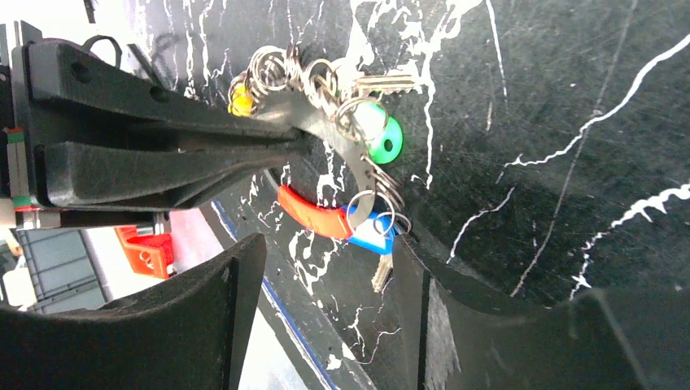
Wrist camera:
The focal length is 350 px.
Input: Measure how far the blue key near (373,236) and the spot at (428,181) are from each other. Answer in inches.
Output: Roughly 1.9 inches.
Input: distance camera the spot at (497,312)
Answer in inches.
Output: Roughly 2.5 inches.
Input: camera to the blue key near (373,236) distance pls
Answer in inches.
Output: Roughly 7.3 inches.
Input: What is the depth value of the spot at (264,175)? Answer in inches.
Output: Roughly 10.8 inches.
